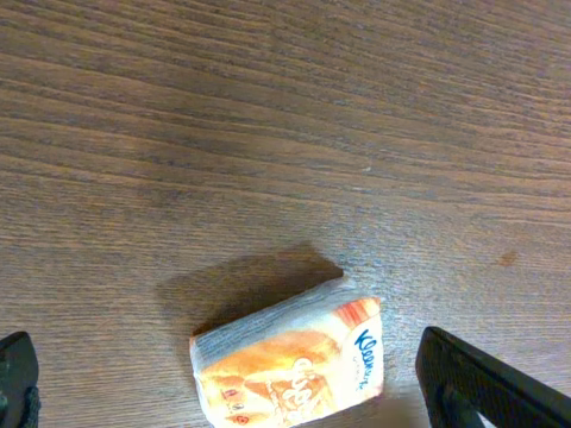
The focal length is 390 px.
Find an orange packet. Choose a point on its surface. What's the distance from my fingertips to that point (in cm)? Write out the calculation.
Where the fingertips would meet: at (224, 351), depth ≈ 9.5 cm
Orange packet: at (294, 362), depth ≈ 14.2 cm
Ahead = object depth − fingertip depth = 14.2 − 9.5 = 4.7 cm
Right of the fingertips ≈ 2.5 cm
Down from the fingertips ≈ 2.1 cm
Total distance = √(ahead² + right² + down²) = √(4.7² + 2.5² + 2.1²) = 5.7 cm
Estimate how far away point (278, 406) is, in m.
0.147
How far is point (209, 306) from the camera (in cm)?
15.8
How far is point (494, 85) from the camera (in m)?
0.168
